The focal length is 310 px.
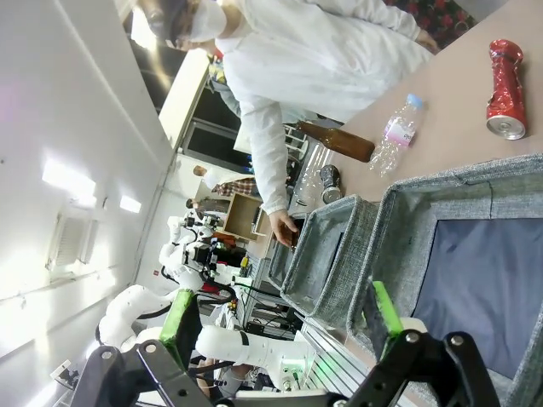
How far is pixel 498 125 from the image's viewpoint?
28.5 cm

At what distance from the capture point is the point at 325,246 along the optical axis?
746 millimetres

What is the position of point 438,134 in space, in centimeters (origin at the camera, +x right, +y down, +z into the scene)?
(28.1, -11.7, 46.1)

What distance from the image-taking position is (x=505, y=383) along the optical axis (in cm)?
19.3

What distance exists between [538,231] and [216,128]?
17.870ft

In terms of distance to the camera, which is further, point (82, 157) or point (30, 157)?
point (82, 157)

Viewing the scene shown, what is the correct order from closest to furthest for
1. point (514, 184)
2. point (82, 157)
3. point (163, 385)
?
point (163, 385) → point (514, 184) → point (82, 157)

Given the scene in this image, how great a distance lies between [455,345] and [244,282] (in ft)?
7.184

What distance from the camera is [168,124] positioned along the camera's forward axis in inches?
192.68

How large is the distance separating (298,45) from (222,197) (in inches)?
148.03

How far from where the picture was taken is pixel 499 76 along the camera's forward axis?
10.87 inches

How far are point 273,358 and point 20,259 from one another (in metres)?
2.118

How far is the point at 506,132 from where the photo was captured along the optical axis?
0.286 metres

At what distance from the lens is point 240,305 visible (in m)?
2.259

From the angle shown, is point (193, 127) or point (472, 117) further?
point (193, 127)

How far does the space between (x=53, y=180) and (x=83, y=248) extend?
1.071 m

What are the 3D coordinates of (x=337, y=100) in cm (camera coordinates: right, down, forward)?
(18.9, -29.9, 84.6)

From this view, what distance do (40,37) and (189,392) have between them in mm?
2266

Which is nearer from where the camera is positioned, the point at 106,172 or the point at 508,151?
the point at 508,151

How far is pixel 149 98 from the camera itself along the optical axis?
3713 millimetres

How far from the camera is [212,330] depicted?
92.2cm

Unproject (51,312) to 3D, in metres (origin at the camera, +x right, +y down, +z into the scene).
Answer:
(-2.097, 1.031, 2.285)

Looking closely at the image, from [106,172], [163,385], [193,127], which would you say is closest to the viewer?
[163,385]
